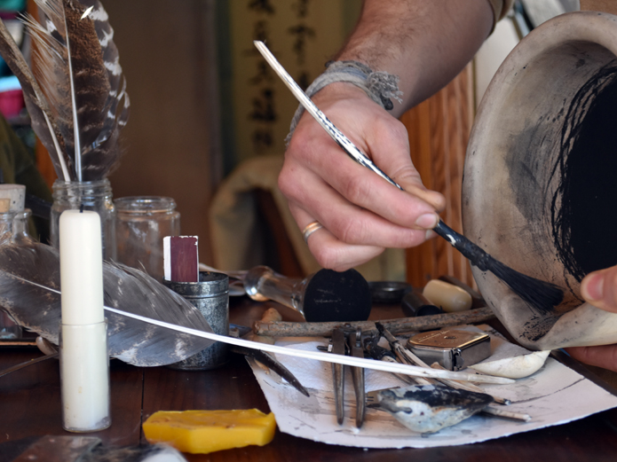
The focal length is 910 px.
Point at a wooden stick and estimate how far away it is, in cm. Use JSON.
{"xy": [369, 326], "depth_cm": 69.9}
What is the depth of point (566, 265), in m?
0.653
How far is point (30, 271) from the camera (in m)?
0.617
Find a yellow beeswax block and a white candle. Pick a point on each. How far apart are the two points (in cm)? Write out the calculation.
Yellow beeswax block: at (210, 428), depth ~ 50.3 cm
White candle: at (83, 324), depth ~ 52.8 cm
Offset in the image plane ~ 9.6 cm
Depth offset = 52.8 - 50.3 = 2.5 cm
Distance = sqrt(offset in the image plane**2 + depth offset**2) = sqrt(9.6**2 + 2.5**2) = 9.9 cm
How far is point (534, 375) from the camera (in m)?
0.599
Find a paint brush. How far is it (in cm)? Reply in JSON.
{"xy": [456, 240], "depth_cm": 60.9}
